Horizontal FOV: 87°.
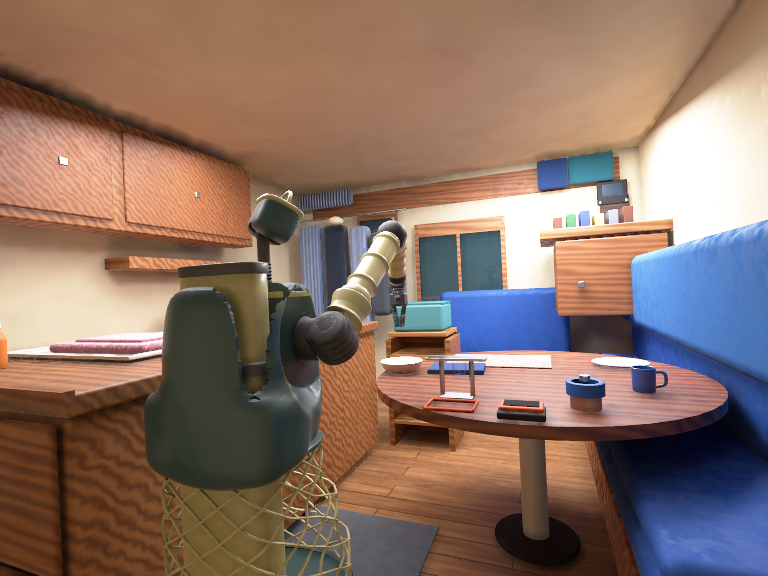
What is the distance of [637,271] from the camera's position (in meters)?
2.506

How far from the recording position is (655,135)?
2886mm

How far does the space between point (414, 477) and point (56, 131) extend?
8.761 ft

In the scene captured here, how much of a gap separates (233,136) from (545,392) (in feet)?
8.279

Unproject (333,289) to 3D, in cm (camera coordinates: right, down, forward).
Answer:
(-50.0, 1.5, 400.4)

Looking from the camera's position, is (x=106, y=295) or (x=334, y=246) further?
(x=334, y=246)

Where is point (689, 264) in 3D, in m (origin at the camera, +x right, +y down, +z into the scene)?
(1.219, -0.094, 1.613)

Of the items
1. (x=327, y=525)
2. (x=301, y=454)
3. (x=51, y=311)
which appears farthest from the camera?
(x=51, y=311)

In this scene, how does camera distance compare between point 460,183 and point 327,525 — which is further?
point 460,183

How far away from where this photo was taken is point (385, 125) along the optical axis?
271.8cm

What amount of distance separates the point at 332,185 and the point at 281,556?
3608 mm

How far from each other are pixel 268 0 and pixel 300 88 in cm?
66.2

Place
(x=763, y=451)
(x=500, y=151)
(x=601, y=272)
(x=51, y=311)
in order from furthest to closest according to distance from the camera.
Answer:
(x=500, y=151), (x=601, y=272), (x=51, y=311), (x=763, y=451)

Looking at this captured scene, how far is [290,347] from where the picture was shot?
1.167 m

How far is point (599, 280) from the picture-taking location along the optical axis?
9.008ft

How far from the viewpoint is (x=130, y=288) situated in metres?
2.645

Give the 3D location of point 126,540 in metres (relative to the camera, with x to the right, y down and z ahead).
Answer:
(-0.749, 0.735, 1.177)

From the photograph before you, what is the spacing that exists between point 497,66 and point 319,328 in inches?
67.04

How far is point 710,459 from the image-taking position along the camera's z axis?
129.0cm

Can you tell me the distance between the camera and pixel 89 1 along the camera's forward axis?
1476mm

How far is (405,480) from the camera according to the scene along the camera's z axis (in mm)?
2425

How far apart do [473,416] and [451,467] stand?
1.505m
